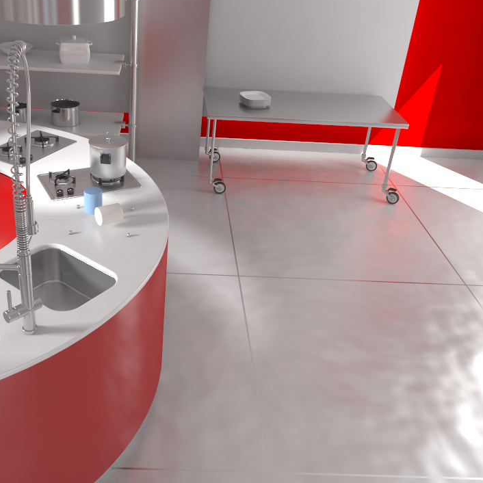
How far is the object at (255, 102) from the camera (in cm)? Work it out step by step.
Edges: (239, 101), (270, 101)
Actual size ≈ 25.0 cm
Apparent size = 270 - 239 = 31 px
Focal length ≈ 610 px
Distance from the camera = focal length · actual size / apparent size = 610 · 25.0 / 31 = 491.9 cm
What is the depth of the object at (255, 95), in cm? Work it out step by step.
Edges: (239, 95), (270, 96)
Actual size ≈ 24.2 cm
Apparent size = √((270 - 239)² + (96 - 95)²) = 31 px
Distance from the camera = focal length · actual size / apparent size = 610 · 24.2 / 31 = 476.2 cm
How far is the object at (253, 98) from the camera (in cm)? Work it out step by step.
Edges: (239, 97), (271, 98)
Actual size ≈ 25.0 cm
Apparent size = √((271 - 239)² + (98 - 97)²) = 32 px
Distance from the camera = focal length · actual size / apparent size = 610 · 25.0 / 32 = 476.6 cm
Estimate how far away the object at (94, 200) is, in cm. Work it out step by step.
Edges: (92, 186), (93, 214)
Actual size ≈ 12.5 cm
Apparent size = √((93 - 92)² + (214 - 186)²) = 28 px
Distance from the camera = focal length · actual size / apparent size = 610 · 12.5 / 28 = 272.3 cm
